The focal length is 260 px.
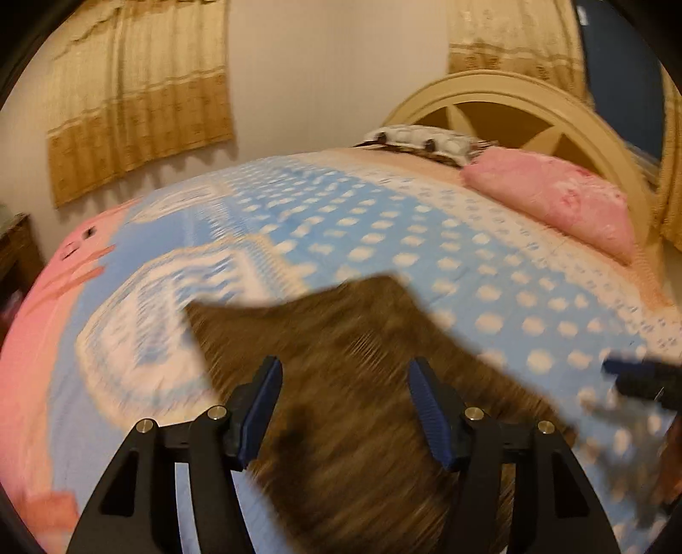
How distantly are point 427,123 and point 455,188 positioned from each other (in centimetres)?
96.2

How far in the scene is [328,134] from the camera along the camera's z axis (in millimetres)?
1941

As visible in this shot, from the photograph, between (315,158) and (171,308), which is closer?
(171,308)

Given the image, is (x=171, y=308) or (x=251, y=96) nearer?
(x=171, y=308)

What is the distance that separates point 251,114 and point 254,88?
0.218 metres

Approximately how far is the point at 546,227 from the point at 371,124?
1640 mm

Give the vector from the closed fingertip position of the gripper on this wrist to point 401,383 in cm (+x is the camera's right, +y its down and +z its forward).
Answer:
(4.3, 3.2, 5.4)

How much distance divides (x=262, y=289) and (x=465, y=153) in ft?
3.219

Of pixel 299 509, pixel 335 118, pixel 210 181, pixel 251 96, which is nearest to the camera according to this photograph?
pixel 299 509

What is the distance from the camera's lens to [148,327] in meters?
0.248

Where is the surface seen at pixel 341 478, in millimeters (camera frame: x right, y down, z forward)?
(-1, 112, 131)

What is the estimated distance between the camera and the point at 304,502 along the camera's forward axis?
11.9 cm

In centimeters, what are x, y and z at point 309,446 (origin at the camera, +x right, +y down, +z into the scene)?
(-2.2, 9.8, 14.6)

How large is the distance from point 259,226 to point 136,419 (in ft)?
1.222

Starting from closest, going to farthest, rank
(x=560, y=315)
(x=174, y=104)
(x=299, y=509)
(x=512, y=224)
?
(x=299, y=509)
(x=560, y=315)
(x=512, y=224)
(x=174, y=104)

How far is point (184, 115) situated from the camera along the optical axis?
1.228 metres

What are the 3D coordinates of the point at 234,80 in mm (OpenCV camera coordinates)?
(-785, -1533, 1301)

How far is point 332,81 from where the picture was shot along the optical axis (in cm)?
165.2

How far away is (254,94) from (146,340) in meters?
1.997

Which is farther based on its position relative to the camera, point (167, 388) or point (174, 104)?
point (174, 104)

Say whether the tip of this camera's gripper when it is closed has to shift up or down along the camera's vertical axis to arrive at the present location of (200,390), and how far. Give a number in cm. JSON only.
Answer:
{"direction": "down", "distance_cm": 5.1}

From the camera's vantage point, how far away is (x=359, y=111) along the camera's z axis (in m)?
1.707

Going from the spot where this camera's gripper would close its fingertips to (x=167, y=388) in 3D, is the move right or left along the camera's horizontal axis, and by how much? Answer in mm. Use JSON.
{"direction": "left", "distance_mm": 162}

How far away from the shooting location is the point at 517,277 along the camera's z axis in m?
0.325

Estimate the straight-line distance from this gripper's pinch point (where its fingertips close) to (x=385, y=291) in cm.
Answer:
14.4

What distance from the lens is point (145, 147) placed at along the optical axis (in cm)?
117.3

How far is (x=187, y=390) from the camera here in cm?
19.4
